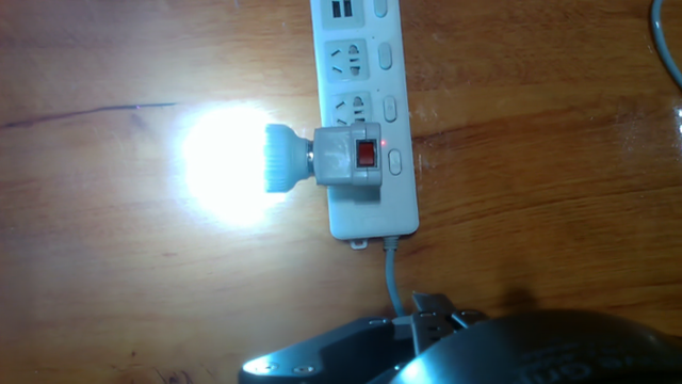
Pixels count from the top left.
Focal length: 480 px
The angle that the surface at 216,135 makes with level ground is 0 deg.
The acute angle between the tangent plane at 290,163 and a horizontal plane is 31 deg.
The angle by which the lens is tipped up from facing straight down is 4 deg.
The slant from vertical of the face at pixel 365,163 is 86 deg.
